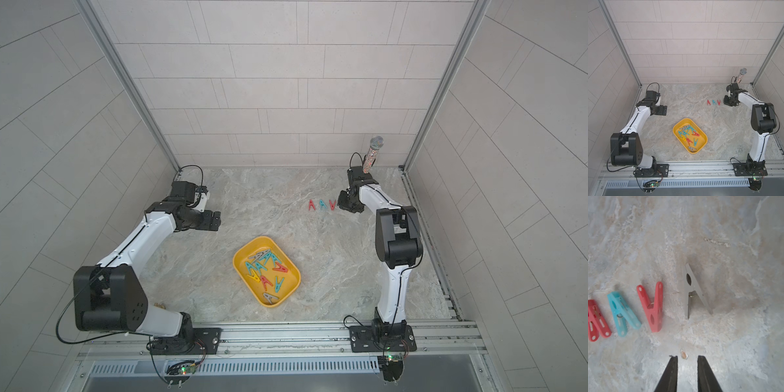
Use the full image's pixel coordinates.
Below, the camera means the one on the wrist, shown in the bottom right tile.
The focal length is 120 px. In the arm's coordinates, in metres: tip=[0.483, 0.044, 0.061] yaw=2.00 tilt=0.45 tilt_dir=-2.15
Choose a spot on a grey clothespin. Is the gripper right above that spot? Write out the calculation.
Grey clothespin: pixel (692, 289)
Going straight down, the gripper lands at: (697, 338)
Gap right in the image ~ -0.004 m
Gap up in the image ~ 0.054 m
Image right, in the arm's axes = (cos(yaw), sin(yaw)) = (cos(2.00), sin(2.00)) = (-0.416, 0.909)
Image up, in the arm's axes = (-sin(yaw), cos(yaw)) = (-0.909, -0.416)
Move = gap right * image right + gap up * image up = -0.004 * (-0.416, 0.909) + 0.054 * (-0.909, -0.416) = (-0.047, -0.026) m
Goal = tip + move = (0.483, 0.044) + (-0.047, -0.026) = (0.436, 0.018) m
Length of the move = sqrt((-0.047)**2 + (-0.026)**2) = 0.054 m
Lined up (within 0.02 m)? 0.054 >= 0.02, so no
